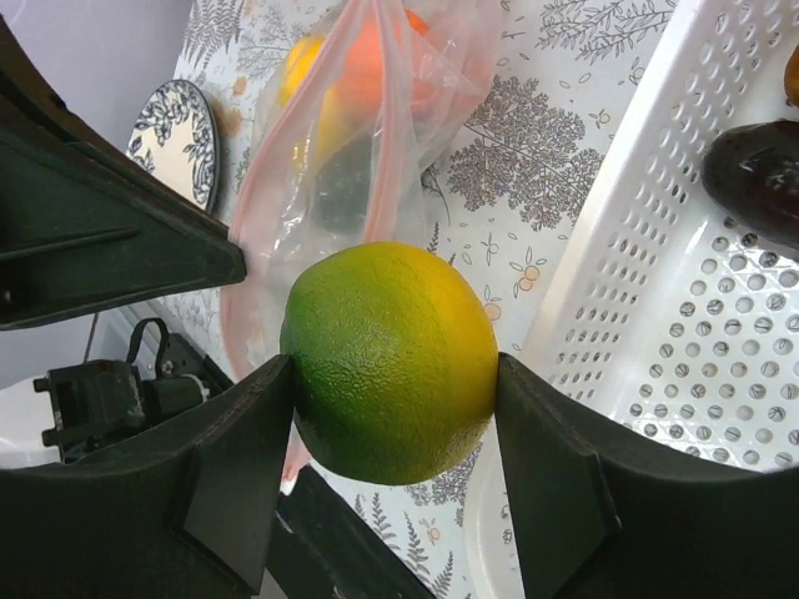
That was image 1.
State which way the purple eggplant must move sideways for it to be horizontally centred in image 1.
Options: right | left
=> left
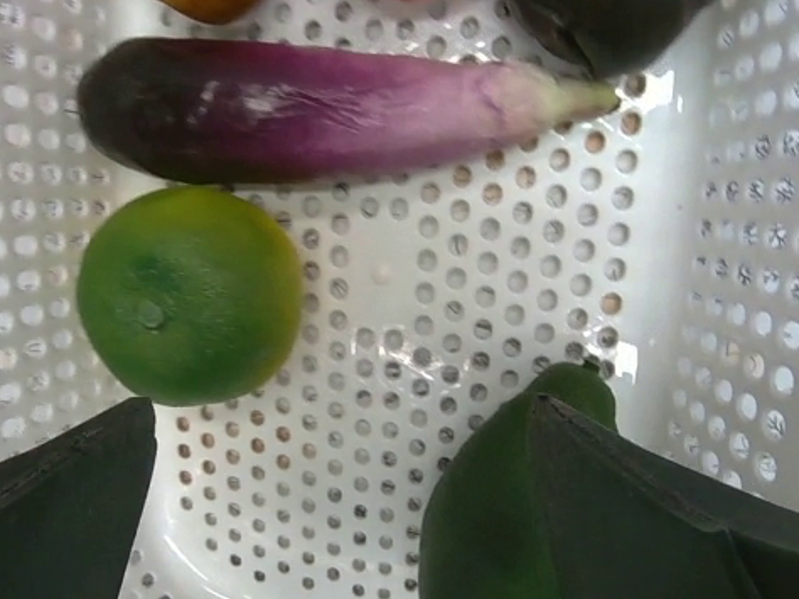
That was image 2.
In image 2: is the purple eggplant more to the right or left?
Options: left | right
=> left
